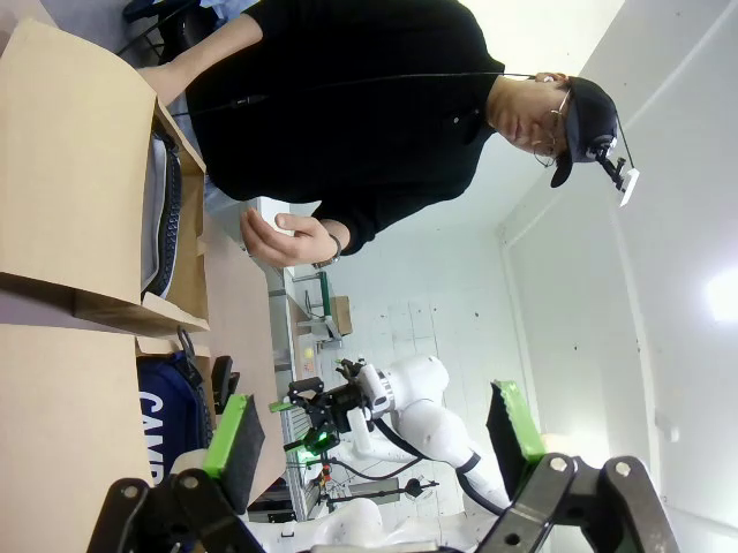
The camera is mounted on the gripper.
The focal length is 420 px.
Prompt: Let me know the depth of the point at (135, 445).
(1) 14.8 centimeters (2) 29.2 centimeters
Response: 2

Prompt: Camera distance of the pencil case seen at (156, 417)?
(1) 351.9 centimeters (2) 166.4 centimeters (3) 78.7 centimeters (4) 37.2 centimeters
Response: 4

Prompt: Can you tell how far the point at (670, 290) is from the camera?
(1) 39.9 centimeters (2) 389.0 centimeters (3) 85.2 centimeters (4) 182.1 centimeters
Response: 4

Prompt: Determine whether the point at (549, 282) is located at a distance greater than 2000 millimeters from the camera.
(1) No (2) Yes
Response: 2

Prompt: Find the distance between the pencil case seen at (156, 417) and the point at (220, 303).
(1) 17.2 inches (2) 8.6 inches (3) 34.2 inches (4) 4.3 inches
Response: 1

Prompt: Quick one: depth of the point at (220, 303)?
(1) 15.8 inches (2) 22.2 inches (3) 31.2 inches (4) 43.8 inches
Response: 3

